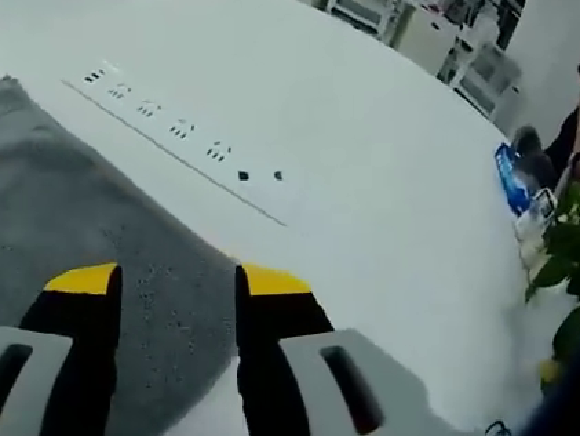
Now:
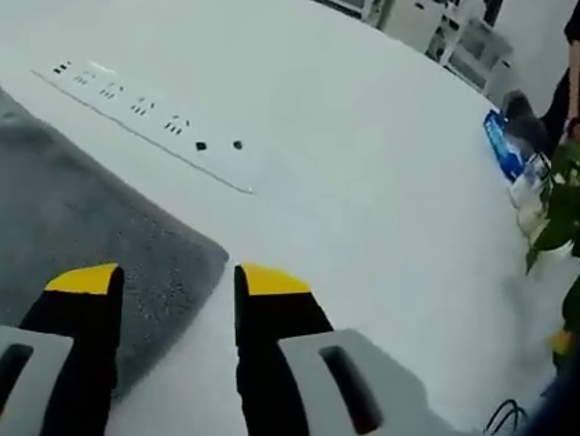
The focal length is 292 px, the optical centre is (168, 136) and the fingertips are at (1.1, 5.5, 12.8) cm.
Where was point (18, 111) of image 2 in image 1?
[48, 122]
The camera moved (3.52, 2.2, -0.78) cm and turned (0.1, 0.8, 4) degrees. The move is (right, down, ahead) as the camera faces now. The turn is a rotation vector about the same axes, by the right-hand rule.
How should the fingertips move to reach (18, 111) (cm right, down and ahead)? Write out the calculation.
Match in image 1: (48, 122)
Lens distortion: too large to triangulate
Depth by eye: about 27.6 cm
Right of the camera: about -15.7 cm
Down from the camera: about -2.7 cm
Offset = (right, down, depth) - fingertips = (-15.7, -2.7, 27.6) - (1.1, 5.5, 12.8) = (-16.8, -8.2, 14.8) cm
If I closed now, would that point be between the fingertips? no
